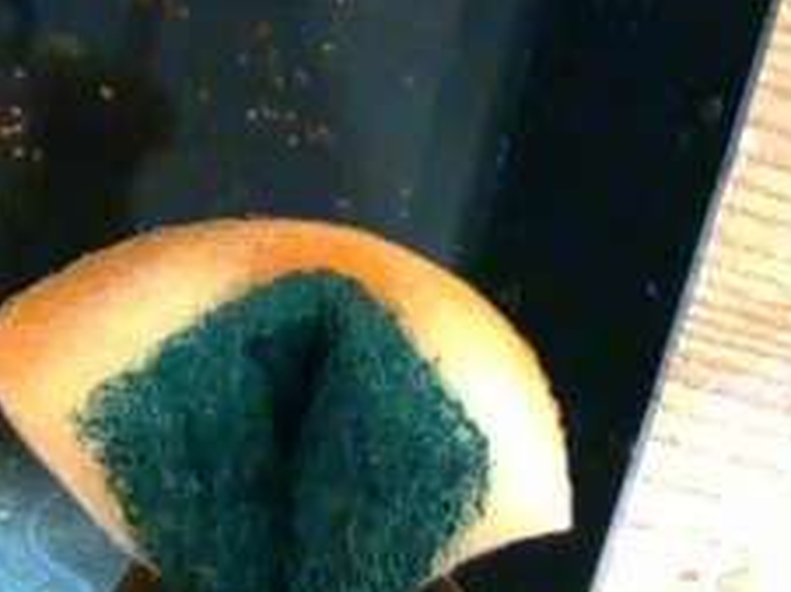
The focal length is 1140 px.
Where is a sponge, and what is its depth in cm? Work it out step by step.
Position in the image: (278, 394)
Edge pixels: (144, 561), (519, 342)
Apparent size = √((519 − 144)² + (561 − 342)²) = 434 px
Actual size ≈ 3.3 cm
Distance from the camera = focal length × actual size ÷ apparent size = 1140 × 3.3 ÷ 434 = 8.7 cm
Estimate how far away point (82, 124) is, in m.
0.148
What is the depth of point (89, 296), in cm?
8.6
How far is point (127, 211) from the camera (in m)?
0.152
